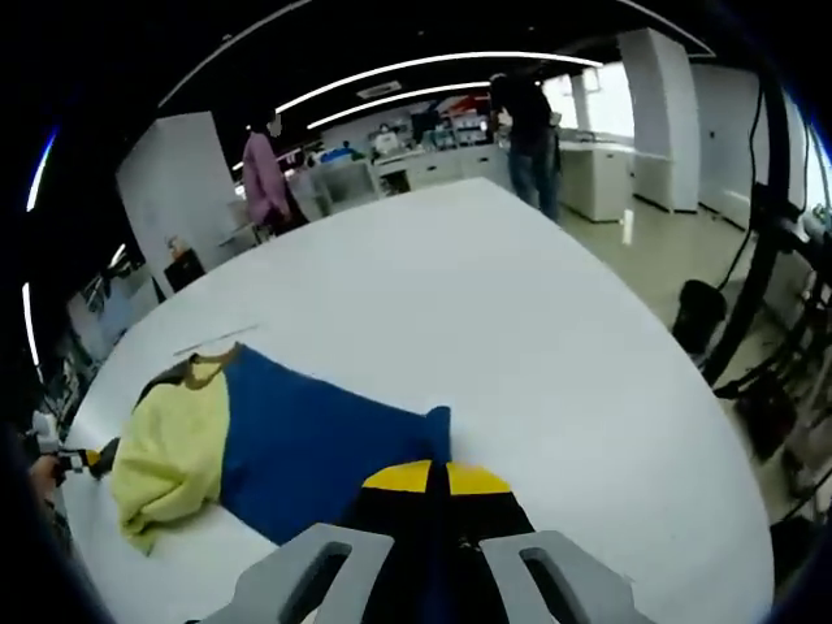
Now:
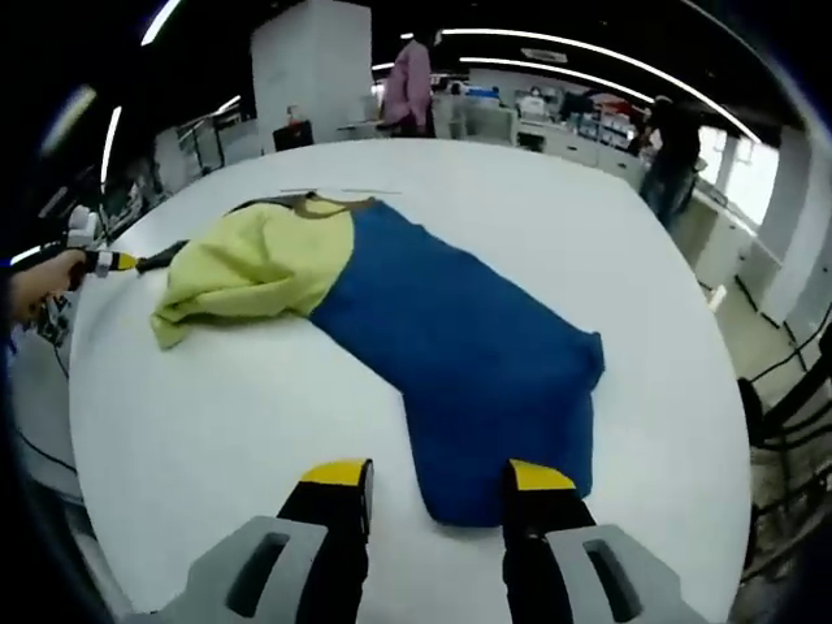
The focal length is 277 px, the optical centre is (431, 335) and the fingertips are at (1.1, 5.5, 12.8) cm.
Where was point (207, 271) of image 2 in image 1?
[137, 483]
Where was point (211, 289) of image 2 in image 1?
[147, 501]
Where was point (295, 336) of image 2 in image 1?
[218, 523]
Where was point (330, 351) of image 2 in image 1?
[243, 533]
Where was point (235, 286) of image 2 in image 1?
[161, 494]
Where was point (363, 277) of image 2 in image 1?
[244, 444]
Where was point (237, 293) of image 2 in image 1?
[165, 500]
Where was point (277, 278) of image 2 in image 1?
[185, 477]
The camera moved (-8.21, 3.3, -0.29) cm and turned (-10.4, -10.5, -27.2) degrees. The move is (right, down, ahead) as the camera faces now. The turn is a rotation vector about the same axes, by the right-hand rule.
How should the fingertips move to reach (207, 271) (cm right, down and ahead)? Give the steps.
Match in image 1: (137, 483)
Lens distortion: too large to triangulate
Depth by eye ≈ 17.4 cm
Right of the camera ≈ -19.2 cm
Down from the camera ≈ -5.5 cm
From the fingertips = (right, down, depth) − fingertips = (-19.2, -5.5, 17.4) − (1.1, 5.5, 12.8) = (-20.3, -11.0, 4.6) cm
Between the fingers? no
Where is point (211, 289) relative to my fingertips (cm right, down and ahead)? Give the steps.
Match in image 1: (147, 501)
Lens distortion: too large to triangulate
Depth by eye ≈ 17.3 cm
Right of the camera ≈ -18.3 cm
Down from the camera ≈ -3.8 cm
From the fingertips = (right, down, depth) − fingertips = (-18.3, -3.8, 17.3) − (1.1, 5.5, 12.8) = (-19.4, -9.3, 4.5) cm
Between the fingers? no
